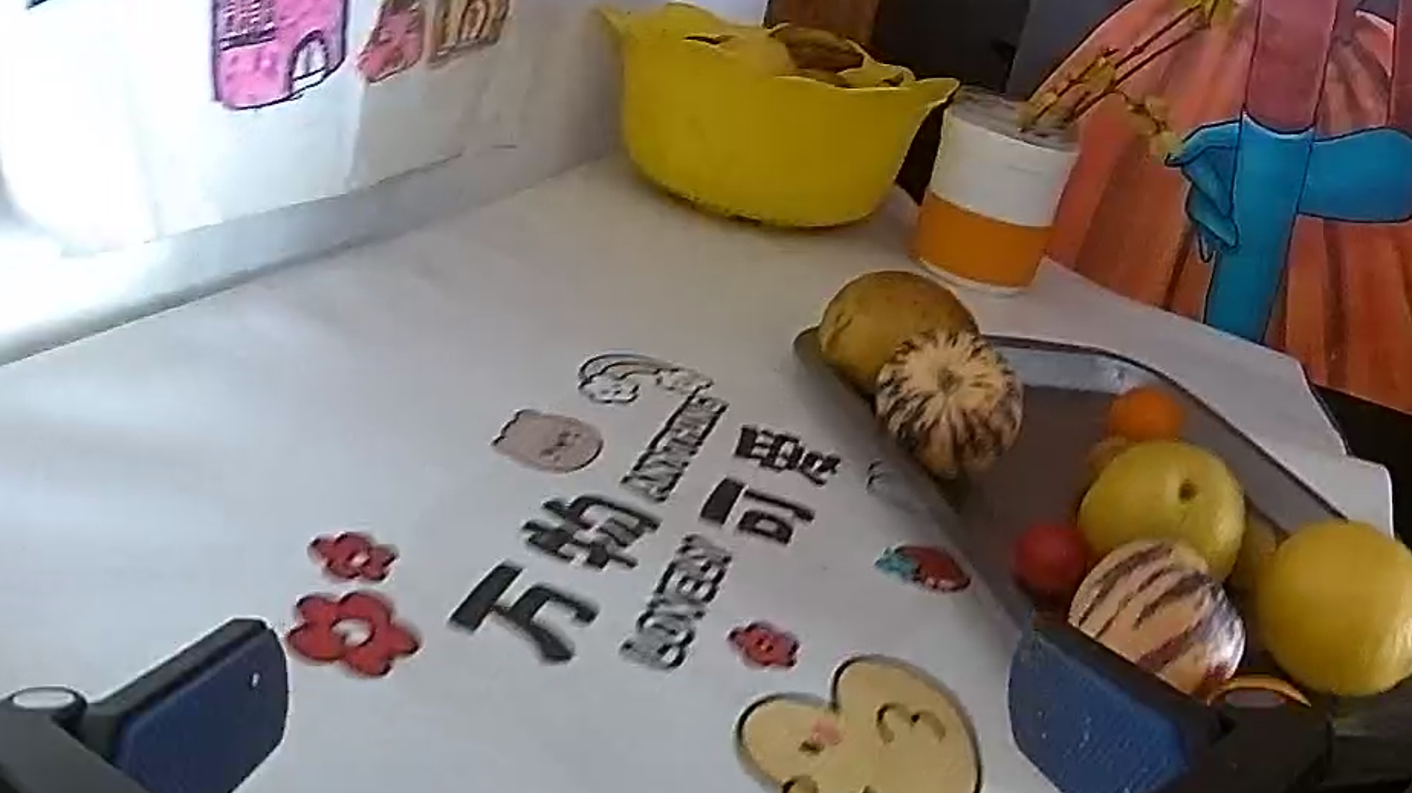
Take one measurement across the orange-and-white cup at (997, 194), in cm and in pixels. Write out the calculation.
Physical span ~ 7.1 cm
Edges: (932, 173), (1054, 213)
Apparent span = sqrt((1054 - 932)**2 + (213 - 173)**2) = 128 px
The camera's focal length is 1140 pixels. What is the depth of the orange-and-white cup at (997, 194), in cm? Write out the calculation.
Distance from the camera = focal length * physical span / apparent span = 1140 * 7.1 / 128 = 63.2 cm
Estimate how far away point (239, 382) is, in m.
0.317
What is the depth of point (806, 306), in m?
0.514
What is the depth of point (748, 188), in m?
0.592
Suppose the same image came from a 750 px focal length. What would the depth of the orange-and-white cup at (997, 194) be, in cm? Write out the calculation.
Distance from the camera = focal length * physical span / apparent span = 750 * 7.1 / 128 = 41.6 cm
